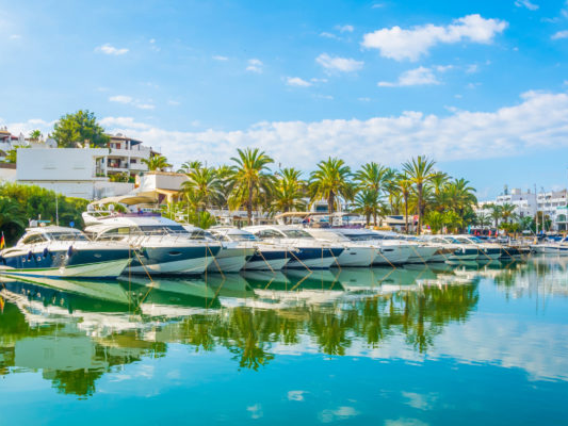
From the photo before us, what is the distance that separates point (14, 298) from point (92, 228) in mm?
9260

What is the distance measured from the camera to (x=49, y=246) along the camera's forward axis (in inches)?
1102

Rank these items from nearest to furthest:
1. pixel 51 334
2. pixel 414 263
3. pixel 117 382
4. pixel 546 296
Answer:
pixel 117 382 → pixel 51 334 → pixel 546 296 → pixel 414 263

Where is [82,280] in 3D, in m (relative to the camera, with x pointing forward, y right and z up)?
(27.60, -10.78, -3.62)

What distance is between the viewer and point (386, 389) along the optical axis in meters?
10.3

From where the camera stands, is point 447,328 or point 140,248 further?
point 140,248

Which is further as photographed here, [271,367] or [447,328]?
[447,328]

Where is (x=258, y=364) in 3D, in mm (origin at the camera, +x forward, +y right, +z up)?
(12125, -602, -3574)

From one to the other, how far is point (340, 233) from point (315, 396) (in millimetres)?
28377

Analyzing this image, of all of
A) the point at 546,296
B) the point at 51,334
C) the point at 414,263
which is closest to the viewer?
the point at 51,334

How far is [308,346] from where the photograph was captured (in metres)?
13.7

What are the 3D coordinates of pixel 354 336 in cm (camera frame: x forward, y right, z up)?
(1491, 204, -356)

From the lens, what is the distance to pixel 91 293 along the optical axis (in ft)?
77.9

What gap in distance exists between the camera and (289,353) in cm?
1306

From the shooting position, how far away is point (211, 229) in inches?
1454

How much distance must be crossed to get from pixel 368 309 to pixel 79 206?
37885 millimetres

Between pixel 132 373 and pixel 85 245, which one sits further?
pixel 85 245

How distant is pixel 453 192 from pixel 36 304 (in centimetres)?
6453

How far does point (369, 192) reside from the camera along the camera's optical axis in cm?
6843

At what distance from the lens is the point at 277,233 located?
120ft

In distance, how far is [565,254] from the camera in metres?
61.6

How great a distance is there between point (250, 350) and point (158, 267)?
16.2 metres

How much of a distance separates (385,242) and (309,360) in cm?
2788
